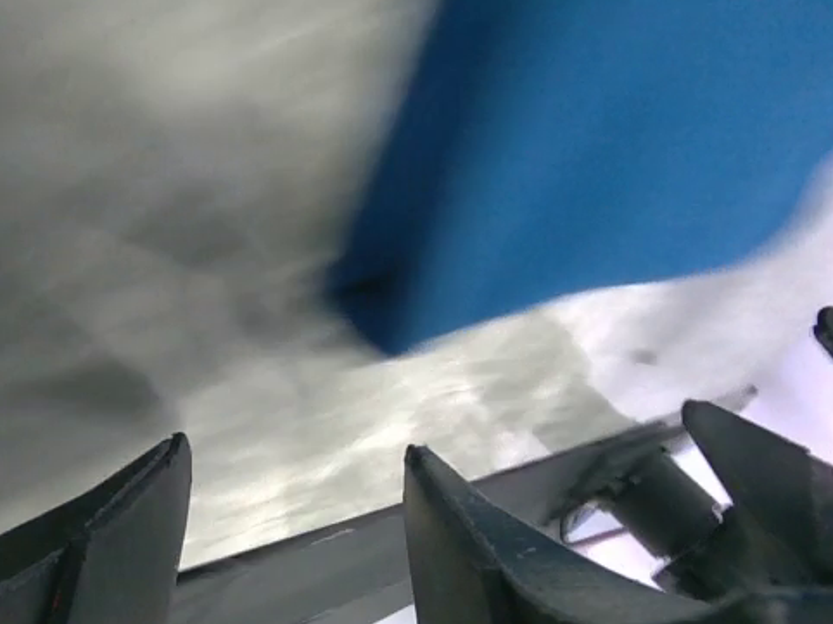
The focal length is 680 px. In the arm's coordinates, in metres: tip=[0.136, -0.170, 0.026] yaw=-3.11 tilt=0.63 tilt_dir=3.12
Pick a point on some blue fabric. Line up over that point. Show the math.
Blue fabric: pixel (614, 121)
Spot straight below the gripper: (247, 396)
Gap right in the image: about 0.085 m
Gap up in the image: about 0.049 m
Image right, in the arm's axes = (cos(yaw), sin(yaw)) = (cos(-3.11), sin(-3.11)) = (-1.000, -0.032)
Image up, in the arm's axes = (-sin(yaw), cos(yaw)) = (0.032, -1.000)
Move = gap right * image right + gap up * image up = 0.085 * (-1.000, -0.032) + 0.049 * (0.032, -1.000) = (-0.083, -0.052) m
Target = tip + move = (0.136, -0.170) + (-0.083, -0.052) = (0.053, -0.222) m
Length of the move = sqrt((-0.083)^2 + (-0.052)^2) = 0.098 m
Lined up to begin with (within 0.02 m)? 0.098 >= 0.02, so no
